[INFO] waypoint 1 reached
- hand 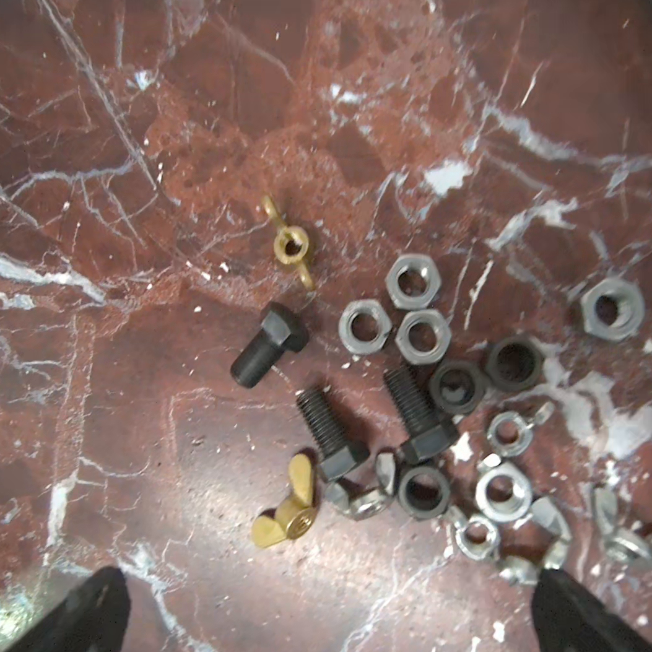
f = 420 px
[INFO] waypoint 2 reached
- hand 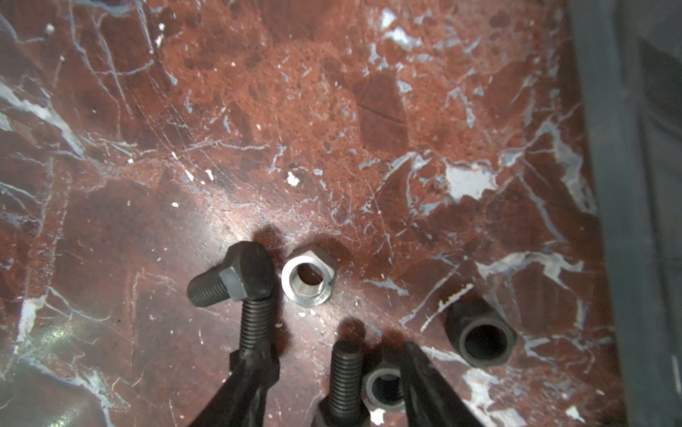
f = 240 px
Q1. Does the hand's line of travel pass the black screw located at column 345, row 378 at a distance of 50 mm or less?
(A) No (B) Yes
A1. B

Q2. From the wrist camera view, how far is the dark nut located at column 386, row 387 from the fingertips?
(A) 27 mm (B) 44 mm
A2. B

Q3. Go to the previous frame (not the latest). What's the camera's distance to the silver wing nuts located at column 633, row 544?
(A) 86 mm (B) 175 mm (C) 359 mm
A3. B

